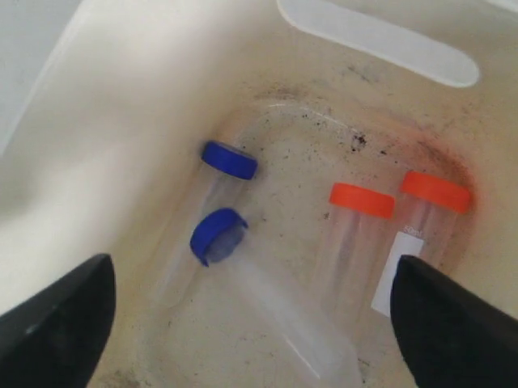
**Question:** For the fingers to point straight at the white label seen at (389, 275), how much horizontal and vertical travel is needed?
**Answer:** 3.6 cm right, 0.9 cm up

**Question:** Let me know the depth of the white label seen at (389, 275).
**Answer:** 10.9 cm

